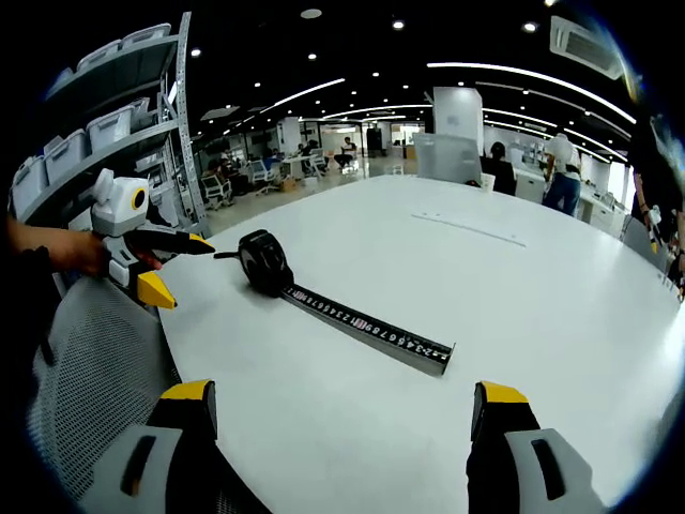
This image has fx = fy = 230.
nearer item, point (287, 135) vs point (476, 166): Point (476, 166).
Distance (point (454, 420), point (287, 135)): 6.113 meters.
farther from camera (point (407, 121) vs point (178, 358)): Point (407, 121).
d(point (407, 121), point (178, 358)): 6.205 meters.
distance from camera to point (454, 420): 0.146 meters.
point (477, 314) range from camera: 0.245 meters.
